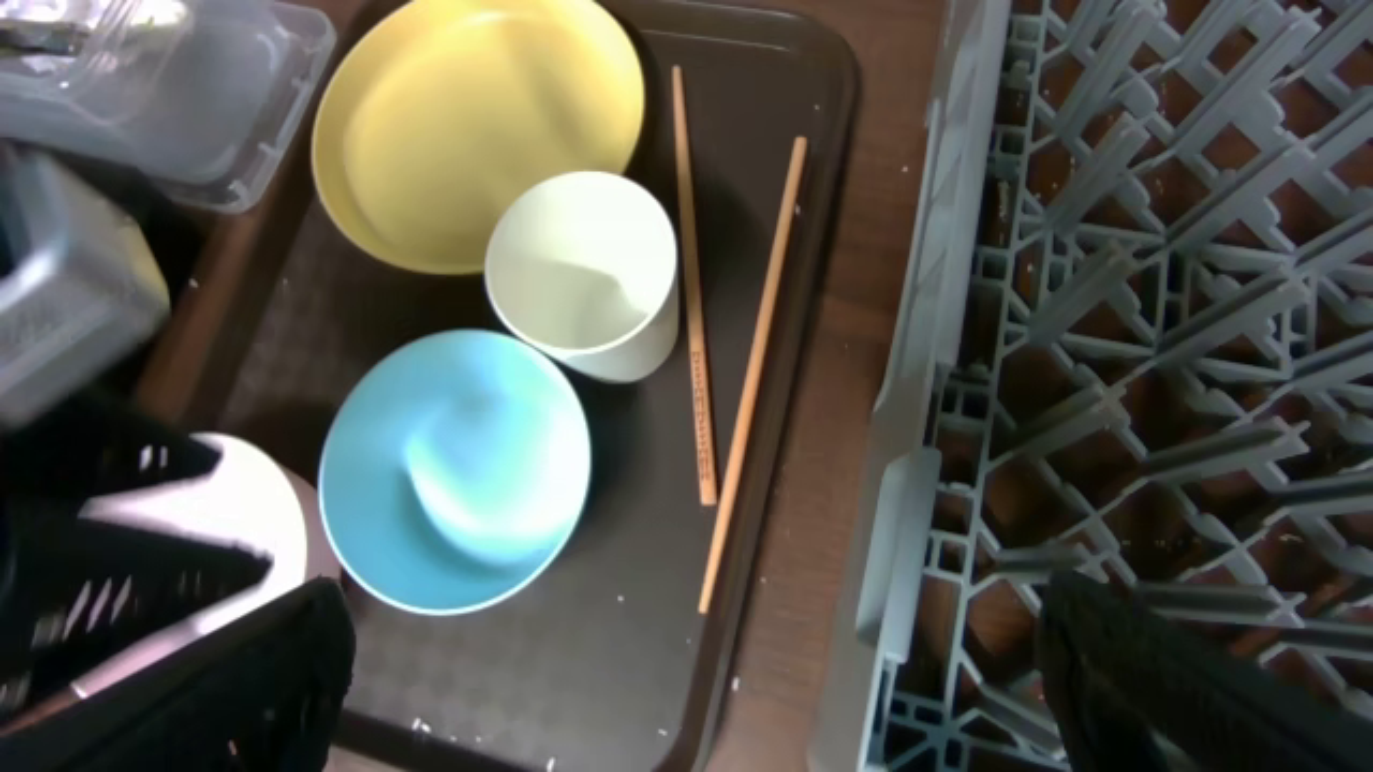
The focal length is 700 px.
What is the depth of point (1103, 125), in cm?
33.2
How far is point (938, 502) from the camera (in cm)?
29.7
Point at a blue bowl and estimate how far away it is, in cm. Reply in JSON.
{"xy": [455, 468], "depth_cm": 33.8}
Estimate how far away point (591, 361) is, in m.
0.274
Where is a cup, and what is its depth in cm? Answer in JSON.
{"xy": [584, 239], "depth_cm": 31.5}
